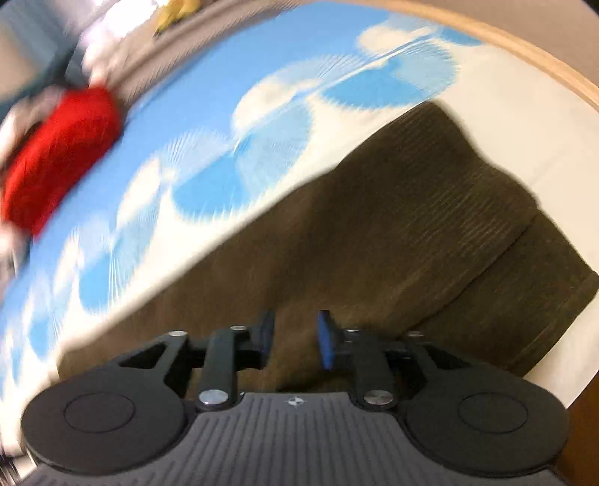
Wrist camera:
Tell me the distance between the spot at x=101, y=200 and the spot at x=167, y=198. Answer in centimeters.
28.7
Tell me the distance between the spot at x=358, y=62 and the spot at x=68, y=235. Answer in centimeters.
79.5
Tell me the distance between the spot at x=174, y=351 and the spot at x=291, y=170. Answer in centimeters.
30.0
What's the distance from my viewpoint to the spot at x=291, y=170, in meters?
0.344
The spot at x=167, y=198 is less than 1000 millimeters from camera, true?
Yes
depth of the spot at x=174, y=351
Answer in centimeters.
7.6
